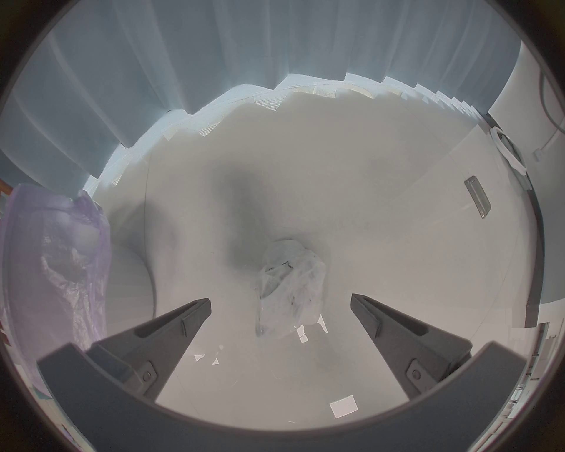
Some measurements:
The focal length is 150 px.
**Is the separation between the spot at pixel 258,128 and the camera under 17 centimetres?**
nope

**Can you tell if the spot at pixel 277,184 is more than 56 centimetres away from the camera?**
nope

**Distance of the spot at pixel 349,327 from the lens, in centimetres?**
The distance between the lens and the spot at pixel 349,327 is 17 centimetres.

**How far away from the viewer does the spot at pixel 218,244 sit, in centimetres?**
The camera sees the spot at pixel 218,244 at a depth of 21 centimetres.

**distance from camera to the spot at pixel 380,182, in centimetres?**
The spot at pixel 380,182 lies at roughly 21 centimetres from the camera.

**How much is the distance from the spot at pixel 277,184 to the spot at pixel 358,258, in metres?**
Straight-line distance, the spot at pixel 277,184 to the spot at pixel 358,258: 0.16 metres.

